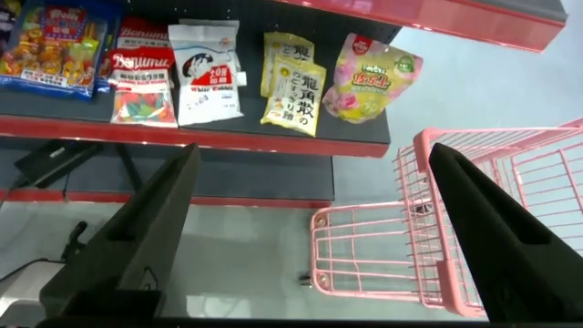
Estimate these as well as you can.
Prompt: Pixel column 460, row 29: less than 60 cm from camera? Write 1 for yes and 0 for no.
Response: 1

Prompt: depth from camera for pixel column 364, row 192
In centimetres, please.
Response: 123.4 cm

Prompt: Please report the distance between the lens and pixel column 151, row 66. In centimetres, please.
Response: 61.6 cm

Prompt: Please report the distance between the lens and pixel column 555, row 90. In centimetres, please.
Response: 176.4 cm

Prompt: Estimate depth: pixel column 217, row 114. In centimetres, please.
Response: 65.2 cm

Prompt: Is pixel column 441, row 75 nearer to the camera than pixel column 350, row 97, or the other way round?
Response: Pixel column 350, row 97

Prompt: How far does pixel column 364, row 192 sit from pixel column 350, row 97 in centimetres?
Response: 63.9 cm

